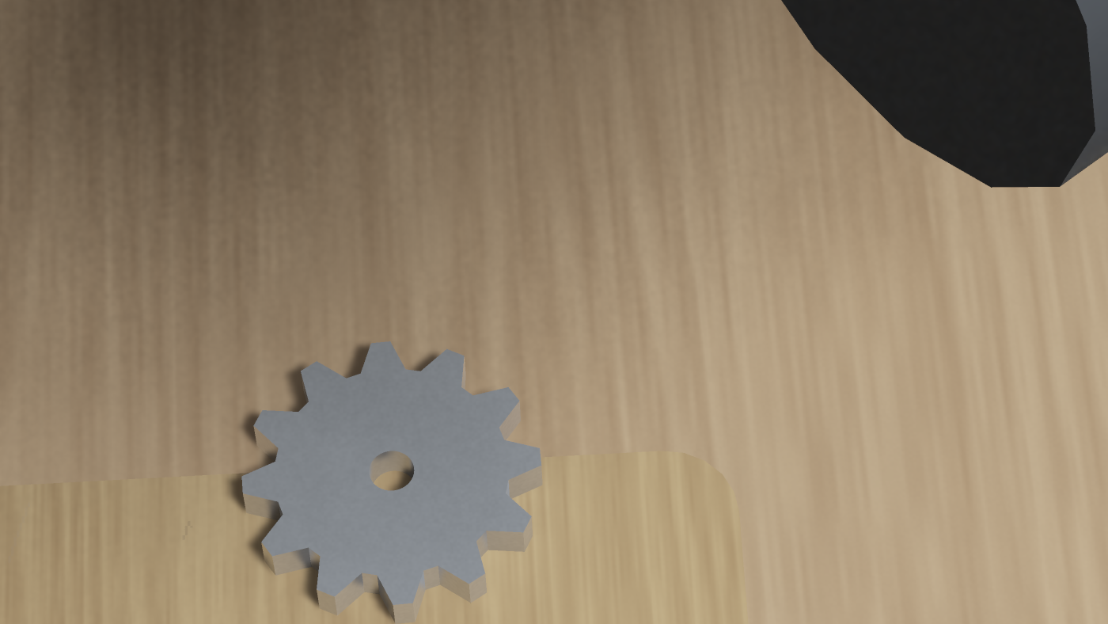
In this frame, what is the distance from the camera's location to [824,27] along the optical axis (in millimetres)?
427

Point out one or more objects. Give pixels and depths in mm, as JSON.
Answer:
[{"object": "gear", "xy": [406, 520], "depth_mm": 704}]

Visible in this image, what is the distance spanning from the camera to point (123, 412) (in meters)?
0.725

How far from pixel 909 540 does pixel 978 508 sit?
1.3 cm

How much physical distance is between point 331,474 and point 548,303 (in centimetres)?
5.3

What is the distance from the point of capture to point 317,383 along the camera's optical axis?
718 mm

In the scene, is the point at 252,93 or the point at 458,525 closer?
the point at 458,525

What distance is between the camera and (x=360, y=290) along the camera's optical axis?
73.6cm

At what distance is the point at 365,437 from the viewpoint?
71.3cm

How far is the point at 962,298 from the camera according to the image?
2.403 ft

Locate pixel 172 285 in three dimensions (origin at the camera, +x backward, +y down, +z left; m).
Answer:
(-0.738, -0.005, 0.068)

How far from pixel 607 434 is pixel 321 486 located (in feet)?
0.167

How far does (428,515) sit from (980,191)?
0.119m

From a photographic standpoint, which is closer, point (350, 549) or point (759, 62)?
point (350, 549)

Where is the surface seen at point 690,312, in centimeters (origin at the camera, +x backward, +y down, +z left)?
(-73.2, 0.0, -2.4)

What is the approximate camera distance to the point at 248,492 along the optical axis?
70.8 centimetres

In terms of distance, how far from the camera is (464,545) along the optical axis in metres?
0.701

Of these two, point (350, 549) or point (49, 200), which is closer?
point (350, 549)
